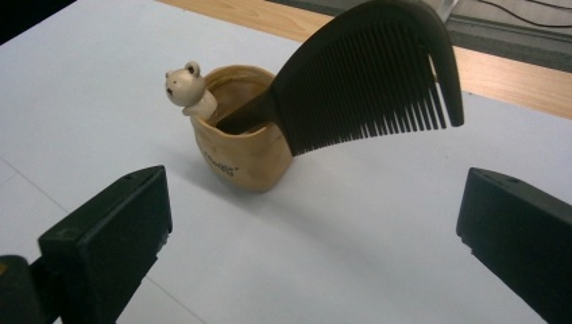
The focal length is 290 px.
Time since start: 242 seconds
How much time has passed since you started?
242 seconds
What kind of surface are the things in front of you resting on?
A pale, flat tabletop
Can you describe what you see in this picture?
A dark comb stands in a small tan cup decorated with a little bear figure, on a pale surface between two dark gripper fingers.
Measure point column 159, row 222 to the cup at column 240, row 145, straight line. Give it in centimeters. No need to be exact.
Approx. 11cm
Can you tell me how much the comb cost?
I can't tell its price from the photo
